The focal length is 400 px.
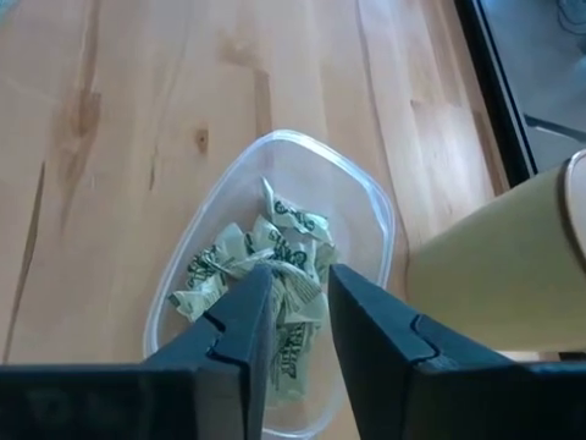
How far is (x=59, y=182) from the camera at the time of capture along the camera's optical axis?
7.82 inches

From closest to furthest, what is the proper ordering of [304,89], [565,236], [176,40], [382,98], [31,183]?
[565,236], [31,183], [176,40], [304,89], [382,98]

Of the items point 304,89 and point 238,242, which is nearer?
point 238,242

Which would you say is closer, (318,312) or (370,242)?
(318,312)

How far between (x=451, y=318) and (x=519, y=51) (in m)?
2.565

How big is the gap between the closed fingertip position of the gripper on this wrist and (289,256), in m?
0.104

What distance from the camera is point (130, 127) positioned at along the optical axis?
0.227 meters

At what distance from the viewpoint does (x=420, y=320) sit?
0.075 metres

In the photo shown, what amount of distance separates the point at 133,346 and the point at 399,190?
0.692 feet

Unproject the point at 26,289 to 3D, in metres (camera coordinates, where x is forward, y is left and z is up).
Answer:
(0.176, 0.123, -0.032)

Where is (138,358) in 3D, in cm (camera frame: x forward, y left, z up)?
(18.6, 7.4, -6.6)

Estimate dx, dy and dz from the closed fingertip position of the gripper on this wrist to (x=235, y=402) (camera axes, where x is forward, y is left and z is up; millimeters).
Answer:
(-62, 11, -4)

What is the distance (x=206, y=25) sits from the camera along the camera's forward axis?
0.921ft

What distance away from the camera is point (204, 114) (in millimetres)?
252

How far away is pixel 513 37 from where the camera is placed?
2320mm

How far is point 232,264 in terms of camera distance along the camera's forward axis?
8.10 inches

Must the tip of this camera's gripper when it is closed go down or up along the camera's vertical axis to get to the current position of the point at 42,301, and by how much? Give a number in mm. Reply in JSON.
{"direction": "down", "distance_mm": 20}

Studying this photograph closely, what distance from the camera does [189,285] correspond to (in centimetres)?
19.8

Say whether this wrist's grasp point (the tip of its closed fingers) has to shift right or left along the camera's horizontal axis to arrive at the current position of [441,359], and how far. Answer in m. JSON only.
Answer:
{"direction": "right", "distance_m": 0.018}

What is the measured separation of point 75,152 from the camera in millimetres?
208

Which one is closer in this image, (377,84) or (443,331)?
(443,331)

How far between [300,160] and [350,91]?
0.118 metres

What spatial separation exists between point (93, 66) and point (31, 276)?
5.10 inches

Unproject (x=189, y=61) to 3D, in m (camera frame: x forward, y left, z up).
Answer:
(0.263, 0.069, 0.106)

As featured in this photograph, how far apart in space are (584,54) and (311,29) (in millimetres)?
3086

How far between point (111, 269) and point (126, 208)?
0.112ft

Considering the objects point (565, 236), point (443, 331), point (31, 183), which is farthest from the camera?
point (31, 183)
